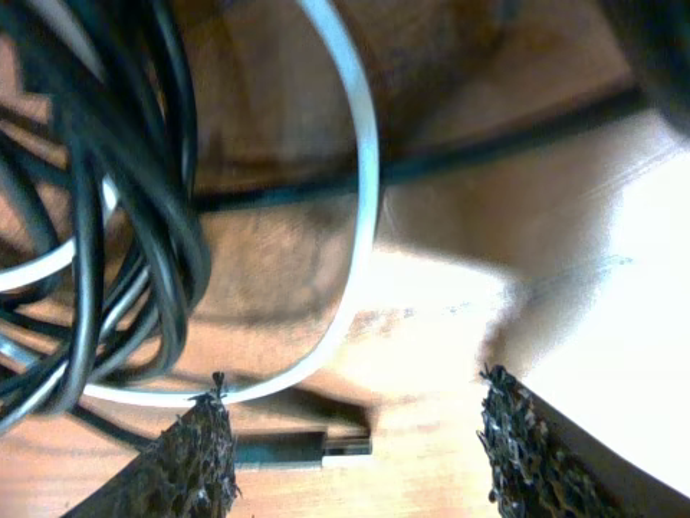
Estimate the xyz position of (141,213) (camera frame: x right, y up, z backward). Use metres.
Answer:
(-0.031, 0.007, -0.071)

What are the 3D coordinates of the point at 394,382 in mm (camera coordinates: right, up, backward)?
(11, -28, -107)

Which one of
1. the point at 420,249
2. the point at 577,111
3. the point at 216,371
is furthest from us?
the point at 216,371

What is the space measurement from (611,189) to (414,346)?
0.048 metres

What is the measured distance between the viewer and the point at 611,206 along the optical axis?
6.9 centimetres

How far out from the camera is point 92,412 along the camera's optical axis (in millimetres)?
157

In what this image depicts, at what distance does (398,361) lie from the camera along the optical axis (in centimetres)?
10.2

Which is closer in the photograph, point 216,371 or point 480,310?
point 480,310

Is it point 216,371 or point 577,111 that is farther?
point 216,371

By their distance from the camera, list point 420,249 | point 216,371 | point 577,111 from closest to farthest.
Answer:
1. point 577,111
2. point 420,249
3. point 216,371

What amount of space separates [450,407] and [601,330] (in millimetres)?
39

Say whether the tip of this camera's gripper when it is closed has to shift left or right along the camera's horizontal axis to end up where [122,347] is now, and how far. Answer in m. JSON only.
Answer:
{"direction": "left", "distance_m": 0.047}

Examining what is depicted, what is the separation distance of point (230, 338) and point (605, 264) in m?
0.082

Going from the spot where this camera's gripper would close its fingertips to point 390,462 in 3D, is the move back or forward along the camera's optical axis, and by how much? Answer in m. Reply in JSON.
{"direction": "forward", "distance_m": 0.034}

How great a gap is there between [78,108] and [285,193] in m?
0.034

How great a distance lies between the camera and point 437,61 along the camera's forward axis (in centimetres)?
6.3

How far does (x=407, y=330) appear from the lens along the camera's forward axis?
96 millimetres

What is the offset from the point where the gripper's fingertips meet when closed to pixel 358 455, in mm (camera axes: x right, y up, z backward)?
(4, -20, -34)

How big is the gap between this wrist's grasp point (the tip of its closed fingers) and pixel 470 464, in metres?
0.045

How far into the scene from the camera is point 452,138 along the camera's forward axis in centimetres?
6.9

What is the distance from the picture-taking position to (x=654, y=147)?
0.062 metres

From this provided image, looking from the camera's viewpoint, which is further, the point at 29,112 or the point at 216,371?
the point at 216,371

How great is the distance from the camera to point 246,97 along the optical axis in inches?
2.87

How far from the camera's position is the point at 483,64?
61mm

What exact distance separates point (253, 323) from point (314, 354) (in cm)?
1.6

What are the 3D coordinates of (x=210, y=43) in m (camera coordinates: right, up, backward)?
(-0.020, 0.032, -0.069)

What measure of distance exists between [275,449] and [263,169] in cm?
9.4
